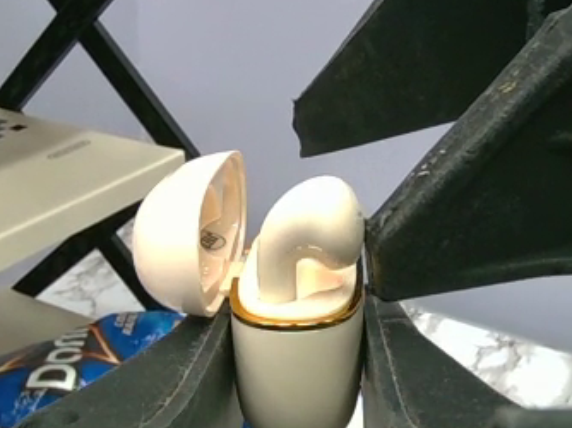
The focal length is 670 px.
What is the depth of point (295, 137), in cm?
83.2
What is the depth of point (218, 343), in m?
0.107
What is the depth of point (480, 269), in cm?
11.2
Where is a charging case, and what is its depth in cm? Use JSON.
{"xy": [291, 290], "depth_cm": 10.6}
